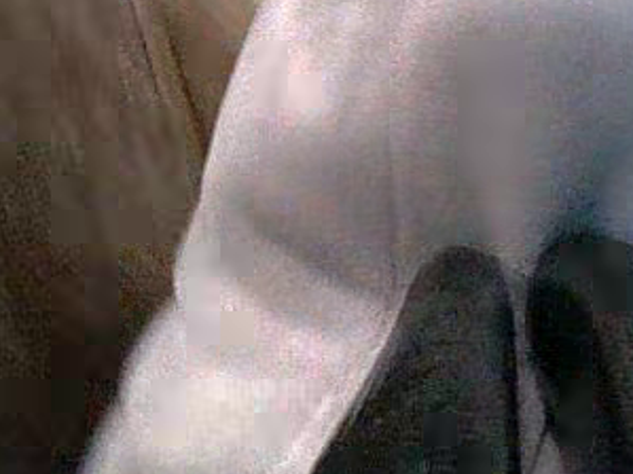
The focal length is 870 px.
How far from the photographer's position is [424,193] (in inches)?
3.92

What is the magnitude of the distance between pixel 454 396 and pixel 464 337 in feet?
0.041

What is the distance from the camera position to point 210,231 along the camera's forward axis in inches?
4.88

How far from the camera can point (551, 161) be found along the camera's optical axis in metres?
0.093

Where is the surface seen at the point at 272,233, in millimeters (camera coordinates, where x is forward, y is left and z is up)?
(115, 5, 0)

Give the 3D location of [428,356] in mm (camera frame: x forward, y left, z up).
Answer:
(76, -10, -11)

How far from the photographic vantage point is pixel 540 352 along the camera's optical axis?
9.0 centimetres

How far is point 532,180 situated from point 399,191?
1.6 cm

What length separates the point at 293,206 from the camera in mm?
112

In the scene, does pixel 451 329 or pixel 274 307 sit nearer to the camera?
pixel 451 329

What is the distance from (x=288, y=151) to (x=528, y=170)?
0.031 m

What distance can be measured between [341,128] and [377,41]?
0.012 metres

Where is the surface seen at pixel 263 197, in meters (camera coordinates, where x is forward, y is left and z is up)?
(0.115, 0.006, 0.005)

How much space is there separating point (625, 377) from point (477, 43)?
0.039 meters

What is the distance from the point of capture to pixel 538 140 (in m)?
0.092

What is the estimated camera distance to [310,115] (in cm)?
10.7

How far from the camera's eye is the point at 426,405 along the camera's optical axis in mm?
68

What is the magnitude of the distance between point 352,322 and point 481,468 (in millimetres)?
47

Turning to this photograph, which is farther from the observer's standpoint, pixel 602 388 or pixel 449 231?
pixel 449 231

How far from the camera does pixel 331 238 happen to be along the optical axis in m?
0.109
